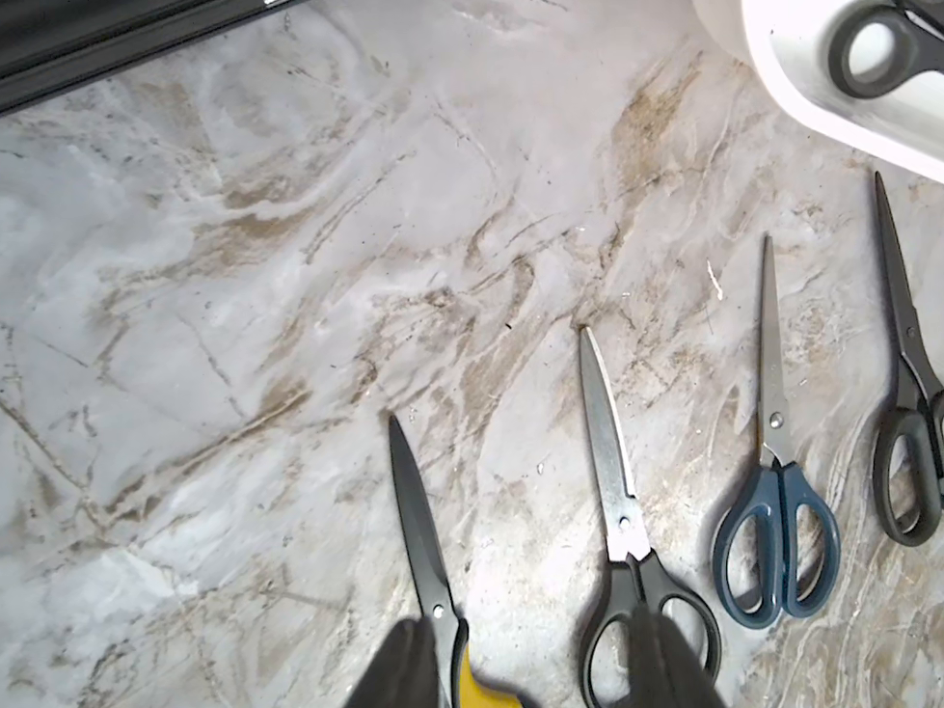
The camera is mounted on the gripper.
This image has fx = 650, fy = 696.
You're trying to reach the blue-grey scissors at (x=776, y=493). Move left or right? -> Right.
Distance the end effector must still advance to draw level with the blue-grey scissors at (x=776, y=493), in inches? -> Approximately 6.2 in.
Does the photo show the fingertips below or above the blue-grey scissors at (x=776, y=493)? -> Below.
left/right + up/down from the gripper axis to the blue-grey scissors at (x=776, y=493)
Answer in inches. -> 4.2 in right, 5.0 in down.
